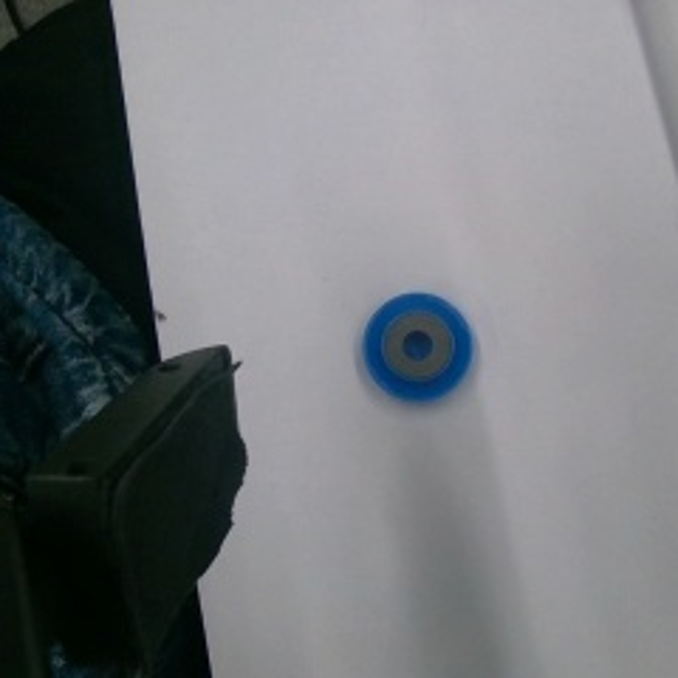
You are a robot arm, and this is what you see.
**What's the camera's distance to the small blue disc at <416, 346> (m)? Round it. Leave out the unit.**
0.17

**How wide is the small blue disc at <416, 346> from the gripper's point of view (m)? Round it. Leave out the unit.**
0.03

